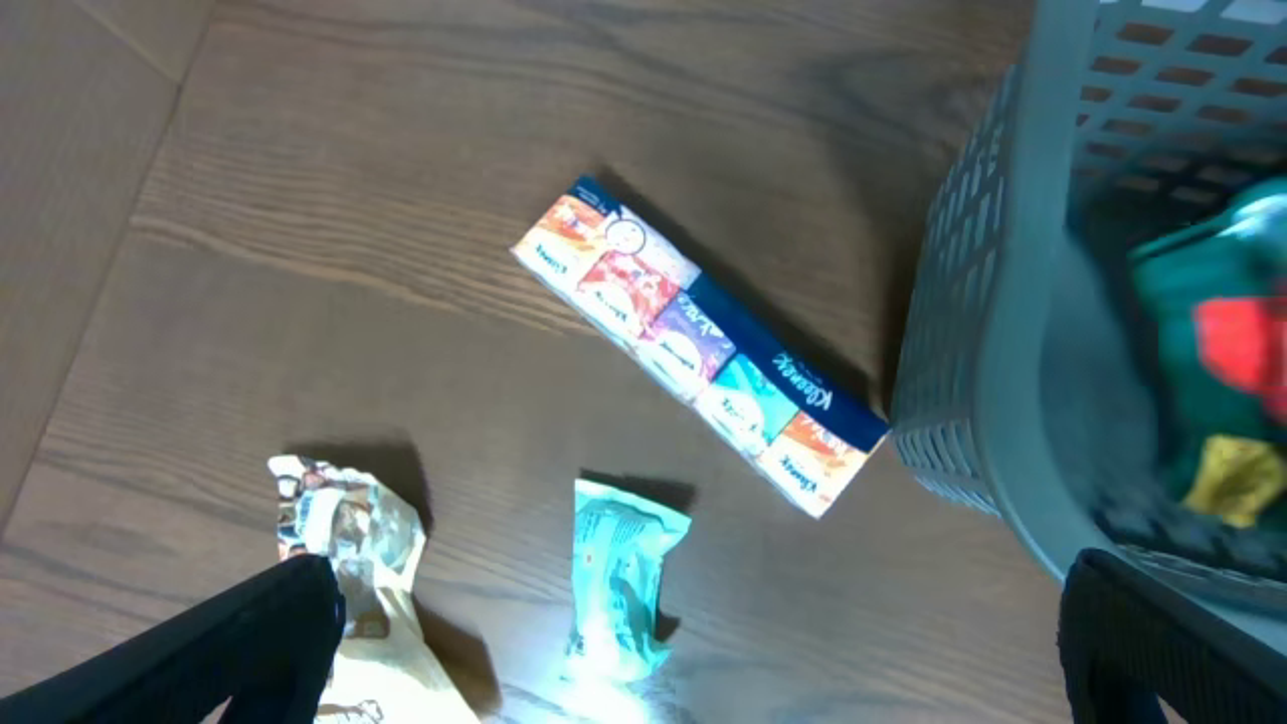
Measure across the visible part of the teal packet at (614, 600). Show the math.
Real size ≈ 11.4 cm
Endpoints: (601, 676), (634, 496)
Size in pixels = √((634 - 601)² + (676 - 496)²) = 183 px
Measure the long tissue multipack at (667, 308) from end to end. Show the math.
Real size ≈ 26.6 cm
Endpoints: (551, 206), (856, 475)
Size in pixels = √((856 - 551)² + (475 - 206)²) = 407 px
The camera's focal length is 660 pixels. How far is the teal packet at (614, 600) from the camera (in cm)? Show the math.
Distance = focal length × real size / size in pixels = 660 × 11.4 / 183 = 41.1 cm
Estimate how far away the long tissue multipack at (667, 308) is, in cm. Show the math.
Distance = focal length × real size / size in pixels = 660 × 26.6 / 407 = 43.1 cm
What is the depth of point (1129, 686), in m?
0.080
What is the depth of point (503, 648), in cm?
45.3
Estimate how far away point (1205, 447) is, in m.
0.396
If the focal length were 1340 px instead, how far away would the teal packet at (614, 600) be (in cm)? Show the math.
Distance = focal length × real size / size in pixels = 1340 × 11.4 / 183 = 83.5 cm
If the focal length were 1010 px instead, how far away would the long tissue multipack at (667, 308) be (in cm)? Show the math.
Distance = focal length × real size / size in pixels = 1010 × 26.6 / 407 = 66.0 cm
